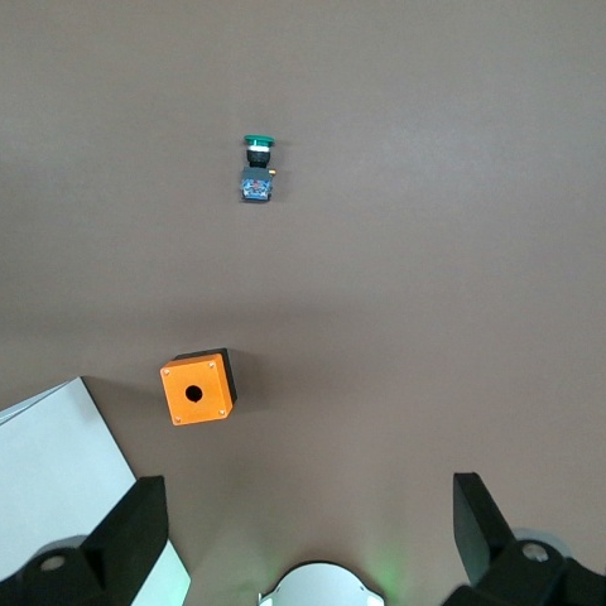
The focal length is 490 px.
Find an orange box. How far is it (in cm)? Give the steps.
Pixel: (197, 379)
Endpoints: (166, 394), (232, 381)
Size in pixels = sqrt((232 - 166)^2 + (394 - 381)^2) = 67 px
Physical size ≈ 8.5 cm
Distance from the camera = focal length * physical size / size in pixels = 490 * 8.5 / 67 = 62.2 cm
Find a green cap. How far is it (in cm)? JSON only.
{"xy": [254, 139], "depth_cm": 60.2}
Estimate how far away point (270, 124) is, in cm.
61.8
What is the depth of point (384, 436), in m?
0.693
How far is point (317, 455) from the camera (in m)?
0.699
